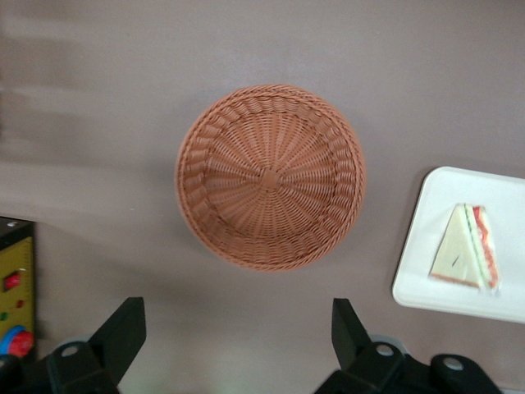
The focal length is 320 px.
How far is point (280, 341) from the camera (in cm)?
62.8
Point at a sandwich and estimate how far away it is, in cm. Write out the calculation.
Position in the image: (465, 258)
Opposite edges: (463, 284), (480, 206)
Size in pixels = √((480 − 463)² + (284 − 206)²) = 80 px
Real size ≈ 15.2 cm
Distance = focal length × real size ÷ size in pixels = 320 × 15.2 ÷ 80 = 60.8 cm
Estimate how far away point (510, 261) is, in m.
0.582
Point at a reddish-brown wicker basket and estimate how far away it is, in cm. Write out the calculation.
Position in the image: (271, 174)
Opposite edges: (175, 178), (365, 178)
Size in pixels = 365 − 175 = 190 px
Real size ≈ 28.9 cm
Distance = focal length × real size ÷ size in pixels = 320 × 28.9 ÷ 190 = 48.7 cm
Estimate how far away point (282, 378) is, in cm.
65.0
